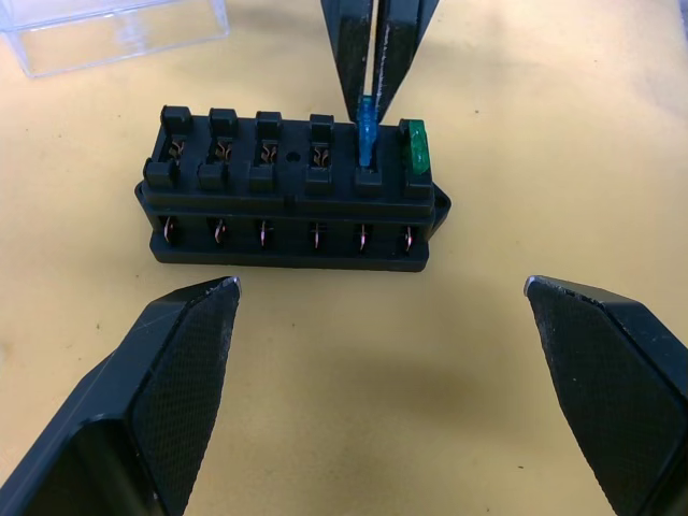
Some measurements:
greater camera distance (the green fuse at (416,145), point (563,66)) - Point (563,66)
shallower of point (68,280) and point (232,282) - Point (232,282)
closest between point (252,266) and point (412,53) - Point (412,53)
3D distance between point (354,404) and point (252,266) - 2 inches
